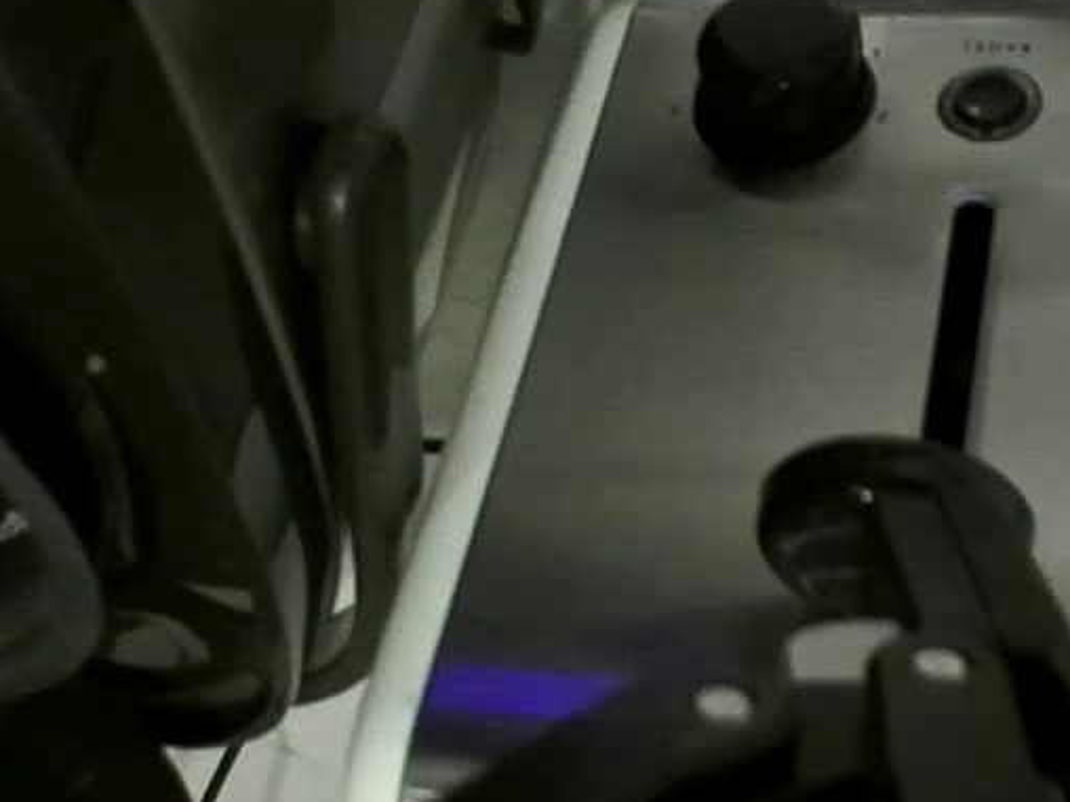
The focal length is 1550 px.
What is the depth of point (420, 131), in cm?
21.8
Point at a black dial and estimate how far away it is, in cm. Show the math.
Location: (784, 81)
Edges: (698, 82), (875, 82)
Apparent size = 875 − 698 = 177 px
Physical size ≈ 2.9 cm
Depth = focal length × physical size / apparent size = 1550 × 2.9 / 177 = 25.4 cm
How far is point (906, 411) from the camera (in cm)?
22.3
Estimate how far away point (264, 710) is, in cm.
25.8
